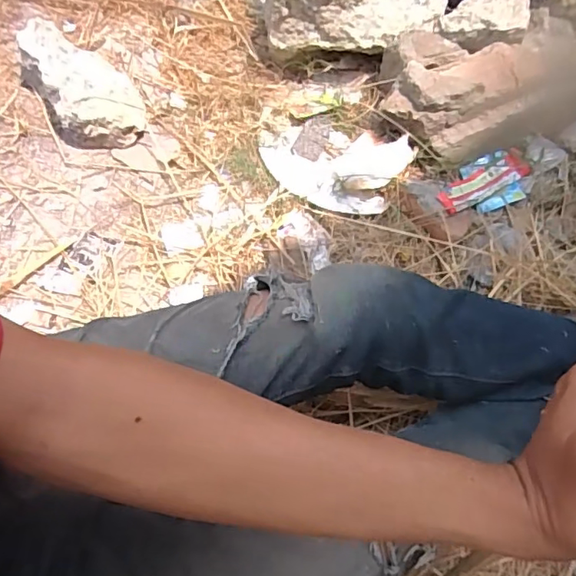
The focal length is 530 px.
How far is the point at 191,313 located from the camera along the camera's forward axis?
53.4 centimetres

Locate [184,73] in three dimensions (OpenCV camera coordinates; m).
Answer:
(-0.222, -0.462, 1.132)

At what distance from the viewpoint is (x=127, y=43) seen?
3.738ft

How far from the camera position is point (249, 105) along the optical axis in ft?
3.533

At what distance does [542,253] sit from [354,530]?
28.99 inches

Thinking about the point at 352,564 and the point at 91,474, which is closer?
the point at 91,474

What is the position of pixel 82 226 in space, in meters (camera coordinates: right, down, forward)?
(-0.375, -0.113, 0.961)

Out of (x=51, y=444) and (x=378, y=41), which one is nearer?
(x=51, y=444)

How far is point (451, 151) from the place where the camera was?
95.8 cm

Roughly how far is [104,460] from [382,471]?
150 millimetres

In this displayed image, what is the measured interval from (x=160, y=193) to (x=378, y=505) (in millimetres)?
840

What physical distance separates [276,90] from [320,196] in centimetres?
28.4

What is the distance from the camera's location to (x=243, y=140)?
1.049 m

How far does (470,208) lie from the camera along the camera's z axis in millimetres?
949

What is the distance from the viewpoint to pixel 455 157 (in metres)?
0.964

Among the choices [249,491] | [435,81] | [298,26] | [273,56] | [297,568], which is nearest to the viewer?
[249,491]

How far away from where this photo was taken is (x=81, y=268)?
911 millimetres

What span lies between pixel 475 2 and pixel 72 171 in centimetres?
85.4

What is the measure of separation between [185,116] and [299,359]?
73.7cm

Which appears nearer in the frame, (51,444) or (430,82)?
(51,444)

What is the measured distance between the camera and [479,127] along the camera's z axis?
3.111ft

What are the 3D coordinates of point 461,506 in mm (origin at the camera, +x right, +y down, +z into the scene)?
(87, 110, 265)

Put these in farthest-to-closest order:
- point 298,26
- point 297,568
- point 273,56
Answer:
point 273,56 → point 298,26 → point 297,568
